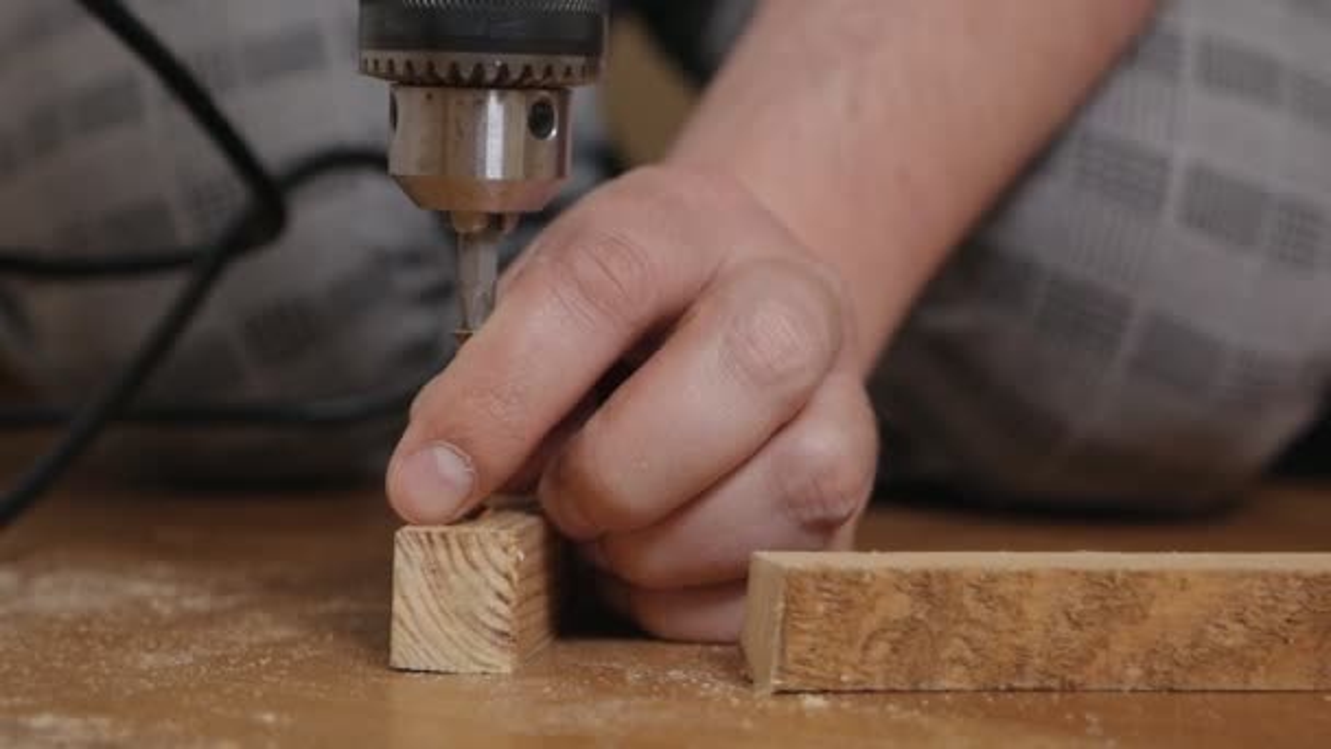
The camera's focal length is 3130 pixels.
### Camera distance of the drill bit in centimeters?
62.2 cm

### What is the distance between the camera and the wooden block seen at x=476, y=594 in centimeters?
61.1 cm

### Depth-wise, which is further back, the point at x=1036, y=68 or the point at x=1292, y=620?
The point at x=1036, y=68

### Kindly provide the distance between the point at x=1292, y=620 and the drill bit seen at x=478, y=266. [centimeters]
17.4 cm

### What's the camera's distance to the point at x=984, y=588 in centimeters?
60.2 cm

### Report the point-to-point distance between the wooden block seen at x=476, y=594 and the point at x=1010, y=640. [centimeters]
10.4 cm

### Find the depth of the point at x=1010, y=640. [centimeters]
60.8 cm

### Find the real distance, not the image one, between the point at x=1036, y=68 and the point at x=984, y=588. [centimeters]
20.6 cm

